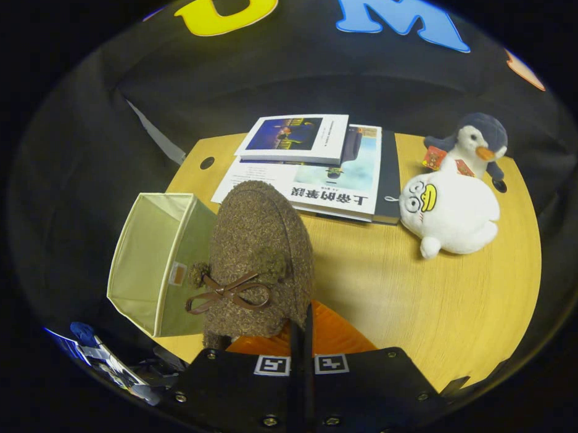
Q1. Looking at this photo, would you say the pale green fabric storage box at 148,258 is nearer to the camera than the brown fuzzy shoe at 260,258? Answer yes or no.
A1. no

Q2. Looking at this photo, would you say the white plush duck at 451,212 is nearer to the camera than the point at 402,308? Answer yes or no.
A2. yes

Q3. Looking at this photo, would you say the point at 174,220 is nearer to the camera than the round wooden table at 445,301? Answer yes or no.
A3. no

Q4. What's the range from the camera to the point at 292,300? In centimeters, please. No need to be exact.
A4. I'd estimate 11cm.

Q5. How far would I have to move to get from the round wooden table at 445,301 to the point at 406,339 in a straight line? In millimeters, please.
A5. My estimate is 106mm.

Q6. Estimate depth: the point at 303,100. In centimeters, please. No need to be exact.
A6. Around 51cm.

